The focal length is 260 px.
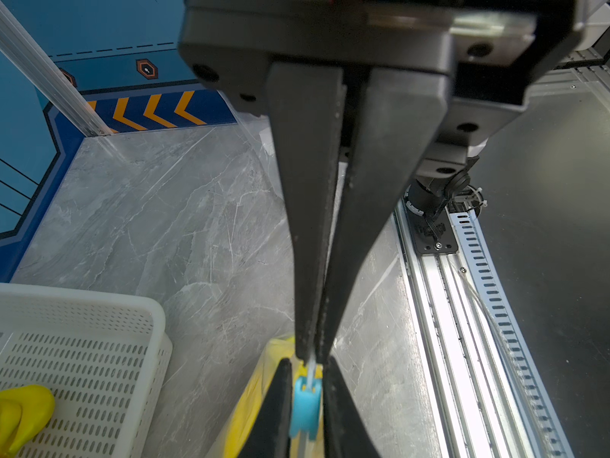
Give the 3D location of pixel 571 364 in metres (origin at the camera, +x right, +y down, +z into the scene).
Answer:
(0.367, 0.174, 0.350)

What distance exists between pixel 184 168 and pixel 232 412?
1.486 ft

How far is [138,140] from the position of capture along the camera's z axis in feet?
2.062

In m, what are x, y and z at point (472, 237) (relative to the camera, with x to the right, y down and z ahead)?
(0.293, 0.015, 0.445)

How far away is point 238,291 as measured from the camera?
0.434m

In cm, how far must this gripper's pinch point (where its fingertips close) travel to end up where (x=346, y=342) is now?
31.5

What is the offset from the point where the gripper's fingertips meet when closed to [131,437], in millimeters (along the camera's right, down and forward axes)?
(-177, 148, 168)

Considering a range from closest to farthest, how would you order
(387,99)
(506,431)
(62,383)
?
(387,99)
(506,431)
(62,383)

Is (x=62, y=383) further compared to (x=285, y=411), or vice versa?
(x=62, y=383)

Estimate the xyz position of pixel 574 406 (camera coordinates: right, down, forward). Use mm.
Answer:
(348, 214, 329)

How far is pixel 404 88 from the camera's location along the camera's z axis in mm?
62

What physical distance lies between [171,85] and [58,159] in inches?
12.24

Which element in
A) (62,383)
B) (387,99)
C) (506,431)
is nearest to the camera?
(387,99)

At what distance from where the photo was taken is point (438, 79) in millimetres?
61

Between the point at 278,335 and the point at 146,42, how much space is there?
0.608 m

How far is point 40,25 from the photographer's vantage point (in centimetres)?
50.6

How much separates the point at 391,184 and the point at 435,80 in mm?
25

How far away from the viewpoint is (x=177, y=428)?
35.4 cm

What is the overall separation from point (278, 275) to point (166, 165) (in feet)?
1.214

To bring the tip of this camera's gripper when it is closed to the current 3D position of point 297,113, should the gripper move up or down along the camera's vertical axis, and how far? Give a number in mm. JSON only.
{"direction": "up", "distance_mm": 78}

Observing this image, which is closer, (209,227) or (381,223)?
(381,223)

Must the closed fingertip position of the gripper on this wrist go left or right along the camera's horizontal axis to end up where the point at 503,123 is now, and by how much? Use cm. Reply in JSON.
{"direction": "right", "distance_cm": 6.6}

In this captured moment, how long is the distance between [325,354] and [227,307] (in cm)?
36.9

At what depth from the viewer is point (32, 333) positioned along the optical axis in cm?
43.0

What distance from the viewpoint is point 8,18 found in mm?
487

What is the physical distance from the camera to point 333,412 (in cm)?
7.0
